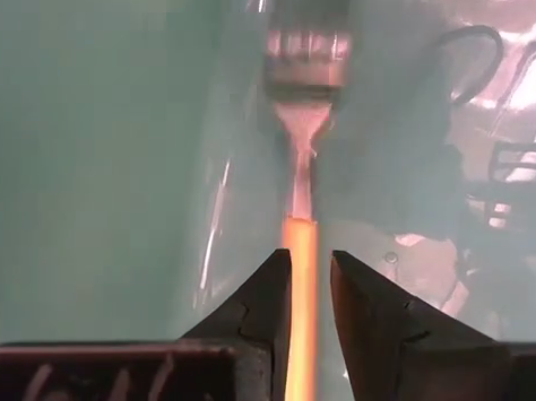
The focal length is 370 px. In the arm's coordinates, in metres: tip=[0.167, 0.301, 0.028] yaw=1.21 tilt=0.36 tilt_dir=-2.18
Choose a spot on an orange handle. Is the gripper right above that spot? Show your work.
Orange handle: pixel (301, 276)
Going straight down, the gripper lands at: (328, 240)
Error right in the picture ≈ -0.005 m
Error up in the picture ≈ -0.005 m
Picture right, in the arm's axes = (cos(yaw), sin(yaw)) = (cos(1.21), sin(1.21)) = (0.353, 0.936)
Picture up, in the arm's axes = (-sin(yaw), cos(yaw)) = (-0.936, 0.353)
Move = error right × picture right + error up × picture up = -0.005 × (0.353, 0.936) + (-0.005) × (-0.936, 0.353) = (0.003, -0.006) m
Target = tip + move = (0.167, 0.301) + (0.003, -0.006) = (0.170, 0.295) m
Distance to move = √(0.003² + (-0.006)²) = 0.007 m
Lined up (within 0.02 m)? 0.007 < 0.02, so yes
